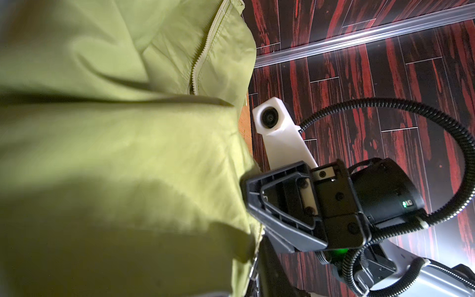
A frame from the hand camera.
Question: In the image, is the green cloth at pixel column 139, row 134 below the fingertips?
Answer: no

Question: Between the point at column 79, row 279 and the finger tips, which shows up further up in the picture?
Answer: the finger tips

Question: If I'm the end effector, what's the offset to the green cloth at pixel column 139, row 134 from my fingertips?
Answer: left: 1.4 inches, then up: 2.6 inches, then back: 0.3 inches

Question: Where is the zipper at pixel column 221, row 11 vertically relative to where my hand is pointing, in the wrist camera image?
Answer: up: 5.8 inches

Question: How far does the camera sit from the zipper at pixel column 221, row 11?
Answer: 9.4 inches

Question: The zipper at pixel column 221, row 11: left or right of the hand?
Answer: left

